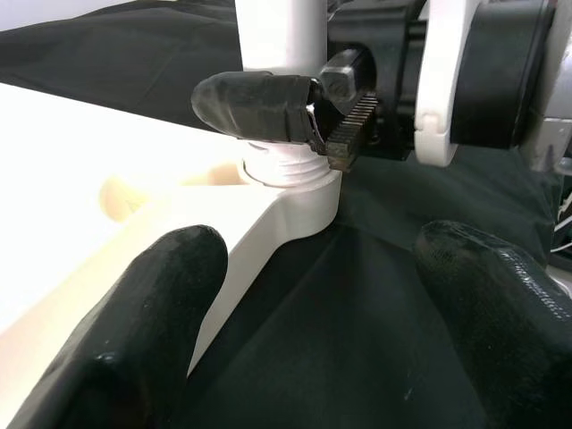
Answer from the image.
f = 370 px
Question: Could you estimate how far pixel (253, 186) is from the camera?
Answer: 19.4 cm.

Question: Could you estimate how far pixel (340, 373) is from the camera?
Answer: 15.9 cm.

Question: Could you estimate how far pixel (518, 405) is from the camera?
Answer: 6.1 cm.

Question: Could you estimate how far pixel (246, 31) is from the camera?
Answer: 15.1 cm.

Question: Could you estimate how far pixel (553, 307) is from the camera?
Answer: 6.0 cm.

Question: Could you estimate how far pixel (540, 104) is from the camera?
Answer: 10.5 cm.

